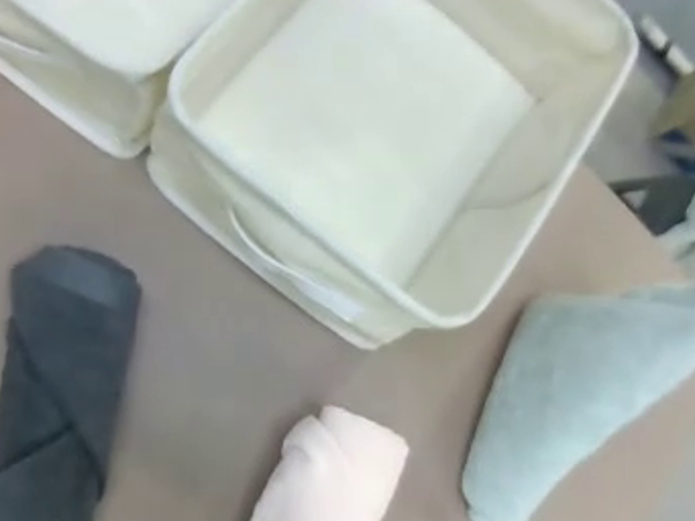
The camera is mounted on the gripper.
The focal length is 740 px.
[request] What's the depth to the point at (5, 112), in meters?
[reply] 0.485 meters.
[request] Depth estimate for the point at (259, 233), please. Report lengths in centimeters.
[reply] 43.8 centimeters.
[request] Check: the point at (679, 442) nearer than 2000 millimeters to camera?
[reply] Yes.
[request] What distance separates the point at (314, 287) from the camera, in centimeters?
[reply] 45.3 centimeters.
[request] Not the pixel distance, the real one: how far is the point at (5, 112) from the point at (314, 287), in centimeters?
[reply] 25.7 centimeters.
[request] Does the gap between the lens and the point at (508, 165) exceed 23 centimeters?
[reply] Yes.
